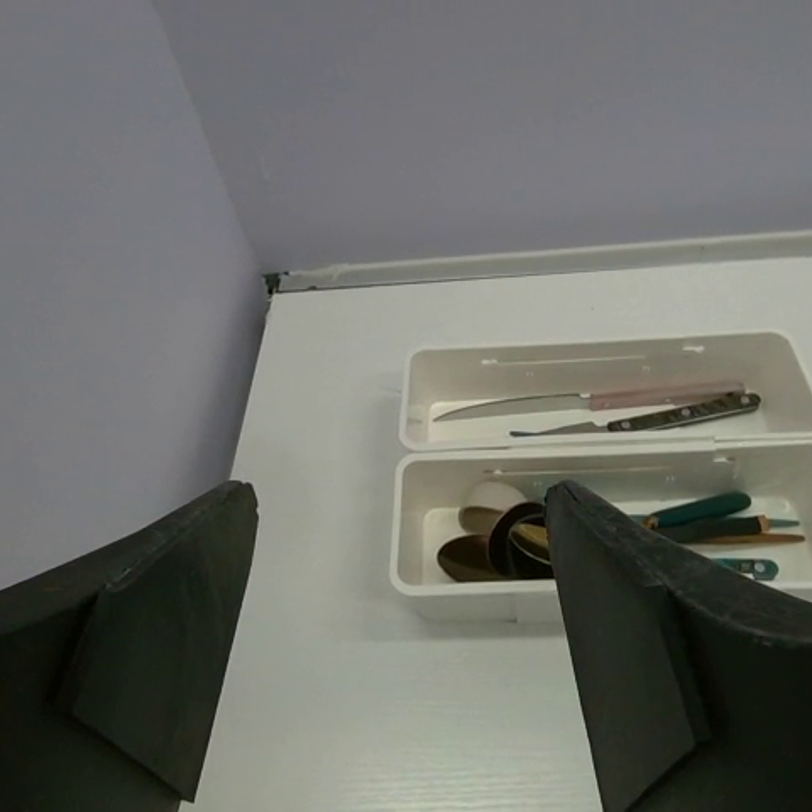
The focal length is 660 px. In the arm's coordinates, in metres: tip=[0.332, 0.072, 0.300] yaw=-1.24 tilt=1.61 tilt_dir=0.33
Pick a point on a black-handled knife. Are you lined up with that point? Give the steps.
Black-handled knife: at (731, 405)
Going straight down, the gripper lands at: (479, 782)
Gap right in the picture ~ 0.202 m
Gap up in the picture ~ 0.243 m
Picture right, in the arm's axes = (cos(yaw), sin(yaw)) = (cos(-1.24), sin(-1.24)) = (0.325, -0.946)
Picture up, in the arm's axes = (-sin(yaw), cos(yaw)) = (0.946, 0.325)
Move = gap right * picture right + gap up * picture up = 0.202 * (0.325, -0.946) + 0.243 * (0.946, 0.325) = (0.296, -0.112) m
Target = tip + move = (0.332, 0.072) + (0.296, -0.112) = (0.628, -0.040) m
Distance to move = sqrt(0.296**2 + (-0.112)**2) = 0.316 m
Lined up (within 0.02 m)? 0.316 >= 0.02, so no
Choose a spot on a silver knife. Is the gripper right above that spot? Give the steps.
Silver knife: at (657, 396)
Going straight down, the gripper lands at: (479, 782)
Gap right in the picture ~ 0.150 m
Gap up in the picture ~ 0.255 m
Picture right, in the arm's axes = (cos(yaw), sin(yaw)) = (cos(-1.24), sin(-1.24)) = (0.325, -0.946)
Picture up, in the arm's axes = (-sin(yaw), cos(yaw)) = (0.946, 0.325)
Move = gap right * picture right + gap up * picture up = 0.150 * (0.325, -0.946) + 0.255 * (0.946, 0.325) = (0.290, -0.059) m
Target = tip + move = (0.332, 0.072) + (0.290, -0.059) = (0.622, 0.013) m
Distance to move = sqrt(0.290**2 + (-0.059)**2) = 0.296 m
Lined up (within 0.02 m)? 0.296 >= 0.02, so no
